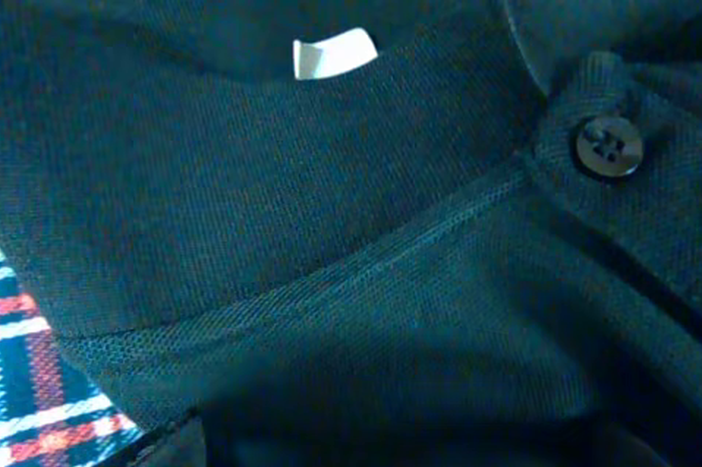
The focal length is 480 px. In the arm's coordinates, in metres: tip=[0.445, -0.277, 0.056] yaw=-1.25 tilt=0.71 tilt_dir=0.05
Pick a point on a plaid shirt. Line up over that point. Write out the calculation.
Plaid shirt: at (35, 426)
Where the gripper would land: (405, 435)
Offset right in the image ≈ -0.083 m
Offset up in the image ≈ -0.001 m
Image right, in the arm's axes = (cos(yaw), sin(yaw)) = (cos(-1.25), sin(-1.25)) = (0.315, -0.949)
Image up, in the arm's axes = (-sin(yaw), cos(yaw)) = (0.949, 0.315)
Move = offset right × image right + offset up × image up = -0.083 × (0.315, -0.949) + (-0.001) × (0.949, 0.315) = (-0.027, 0.078) m
Target = tip + move = (0.445, -0.277) + (-0.027, 0.078) = (0.418, -0.199) m
Distance to move = √((-0.027)² + 0.078²) = 0.083 m
Already lined up (within 0.02 m)? 0.083 ≥ 0.02, so no
